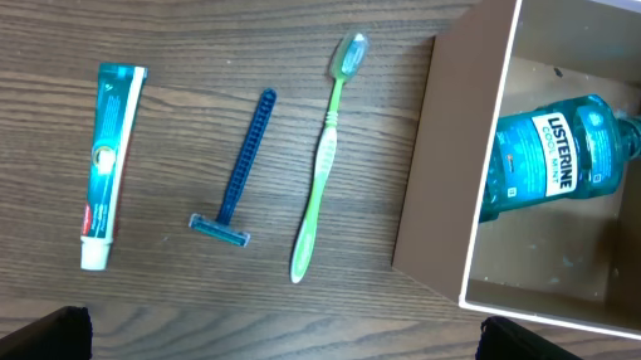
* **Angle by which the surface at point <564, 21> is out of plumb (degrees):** 1
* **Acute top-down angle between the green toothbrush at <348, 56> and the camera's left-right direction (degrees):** 76
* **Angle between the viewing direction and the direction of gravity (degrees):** 11
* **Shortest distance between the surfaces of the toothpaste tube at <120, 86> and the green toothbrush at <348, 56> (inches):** 5.0
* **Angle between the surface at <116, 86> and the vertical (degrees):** 75
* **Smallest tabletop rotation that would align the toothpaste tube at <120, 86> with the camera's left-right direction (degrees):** 87
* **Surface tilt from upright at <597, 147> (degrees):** 85
